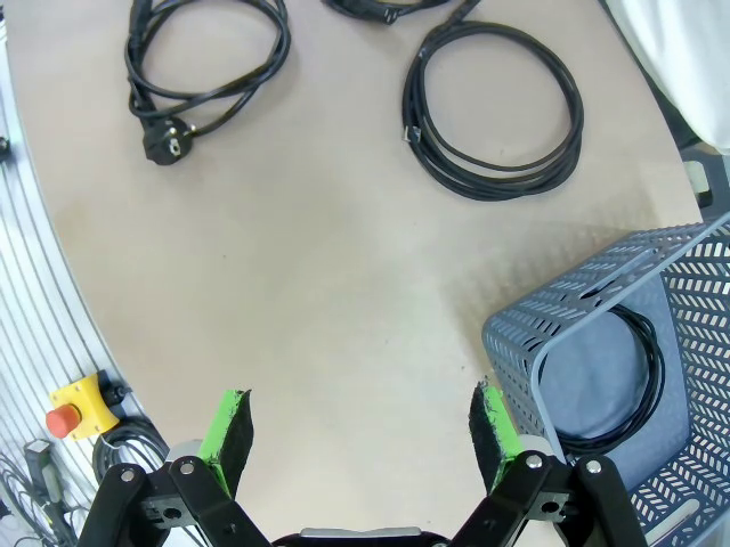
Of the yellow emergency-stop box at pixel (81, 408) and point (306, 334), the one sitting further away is the yellow emergency-stop box at pixel (81, 408).
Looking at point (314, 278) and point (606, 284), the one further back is point (314, 278).
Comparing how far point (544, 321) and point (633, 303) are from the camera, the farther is point (633, 303).
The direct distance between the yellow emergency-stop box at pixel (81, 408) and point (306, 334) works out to 13.6 in.
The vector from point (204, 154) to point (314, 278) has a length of 5.5 in.
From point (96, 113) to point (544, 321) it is 16.4 in.
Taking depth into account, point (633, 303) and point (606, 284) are 5.1 in apart.
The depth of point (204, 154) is 12.5 in.
